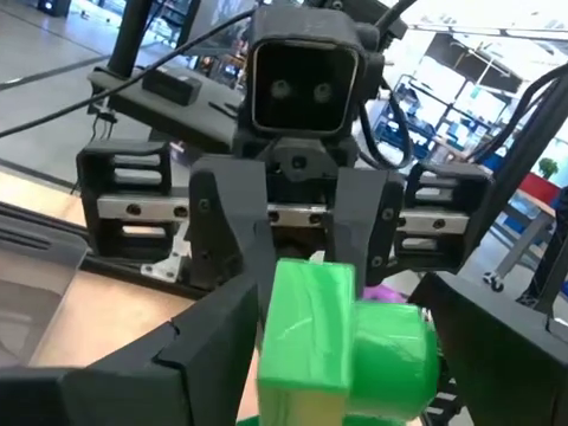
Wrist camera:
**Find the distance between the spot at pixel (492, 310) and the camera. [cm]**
7.5cm or so.

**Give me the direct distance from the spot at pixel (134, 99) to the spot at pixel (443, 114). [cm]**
Roughly 460.8cm.

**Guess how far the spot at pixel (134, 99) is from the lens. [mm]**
844mm or so.

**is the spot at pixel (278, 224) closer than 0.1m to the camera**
No.

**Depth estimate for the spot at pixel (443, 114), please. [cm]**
469.8cm from the camera.

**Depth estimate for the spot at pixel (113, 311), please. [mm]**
Roughly 491mm.

